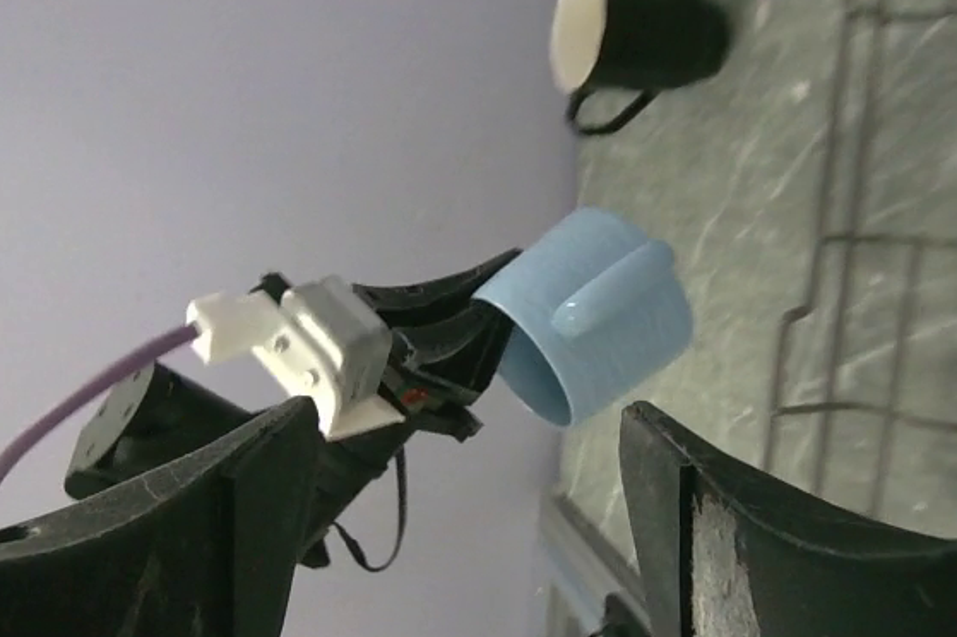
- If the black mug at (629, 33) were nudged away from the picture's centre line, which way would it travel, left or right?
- Right
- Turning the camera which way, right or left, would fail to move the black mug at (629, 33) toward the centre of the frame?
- Left
